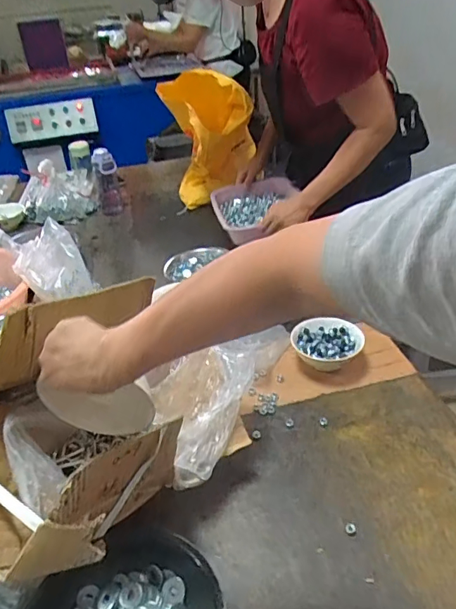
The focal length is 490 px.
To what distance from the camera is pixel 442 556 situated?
1.981 feet

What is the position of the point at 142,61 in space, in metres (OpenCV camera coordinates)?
(-0.354, -1.006, 2.016)

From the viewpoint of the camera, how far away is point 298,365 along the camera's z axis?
0.867 meters

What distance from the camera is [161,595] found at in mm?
573

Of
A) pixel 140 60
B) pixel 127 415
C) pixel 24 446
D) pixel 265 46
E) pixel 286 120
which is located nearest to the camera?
pixel 24 446

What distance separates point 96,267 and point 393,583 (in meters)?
0.930

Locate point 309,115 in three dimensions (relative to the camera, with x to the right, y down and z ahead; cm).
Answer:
(16.0, -36.9, 95.2)

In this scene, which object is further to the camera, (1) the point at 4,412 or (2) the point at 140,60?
(2) the point at 140,60

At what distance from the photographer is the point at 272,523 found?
2.183 ft

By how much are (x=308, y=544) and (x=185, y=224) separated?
95.9cm

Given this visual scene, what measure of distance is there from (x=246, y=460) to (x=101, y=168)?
36.22 inches

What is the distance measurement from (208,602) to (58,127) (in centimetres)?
175.9

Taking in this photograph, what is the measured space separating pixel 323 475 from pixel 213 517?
0.172m

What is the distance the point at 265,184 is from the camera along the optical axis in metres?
1.244

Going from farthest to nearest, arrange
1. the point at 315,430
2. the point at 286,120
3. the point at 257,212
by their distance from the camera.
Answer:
the point at 257,212, the point at 286,120, the point at 315,430

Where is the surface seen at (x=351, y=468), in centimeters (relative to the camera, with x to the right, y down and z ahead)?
(18.4, 24.4, 72.3)

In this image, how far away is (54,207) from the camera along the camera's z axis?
4.338ft

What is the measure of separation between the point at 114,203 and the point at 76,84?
2.789ft

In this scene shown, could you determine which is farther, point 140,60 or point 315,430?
point 140,60

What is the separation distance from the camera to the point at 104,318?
60.0cm

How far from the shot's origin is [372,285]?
261mm

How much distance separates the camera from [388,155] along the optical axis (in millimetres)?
1019

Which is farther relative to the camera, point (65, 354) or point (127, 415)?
point (127, 415)
